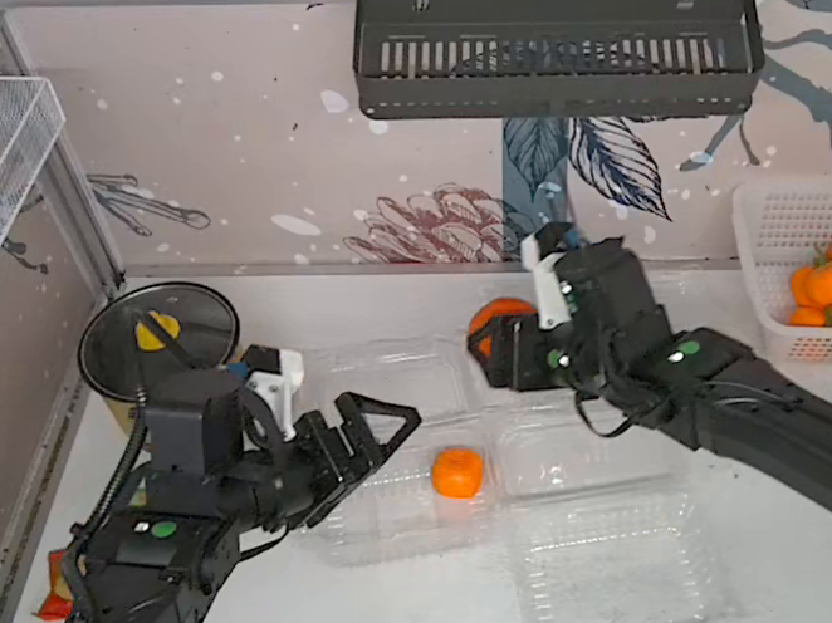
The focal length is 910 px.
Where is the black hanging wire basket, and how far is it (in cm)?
(664, 47), 95.6 cm
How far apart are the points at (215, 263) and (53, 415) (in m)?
0.286
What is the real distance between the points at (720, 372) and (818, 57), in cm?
57.2
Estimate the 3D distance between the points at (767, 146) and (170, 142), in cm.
74.1
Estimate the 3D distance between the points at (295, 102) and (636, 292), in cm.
58.5
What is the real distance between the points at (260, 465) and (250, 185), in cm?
59.1
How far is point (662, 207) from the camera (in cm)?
122.5
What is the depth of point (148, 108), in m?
1.097
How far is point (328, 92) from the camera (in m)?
1.083
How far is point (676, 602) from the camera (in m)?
0.926
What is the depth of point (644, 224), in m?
1.240
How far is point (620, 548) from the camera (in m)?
0.970
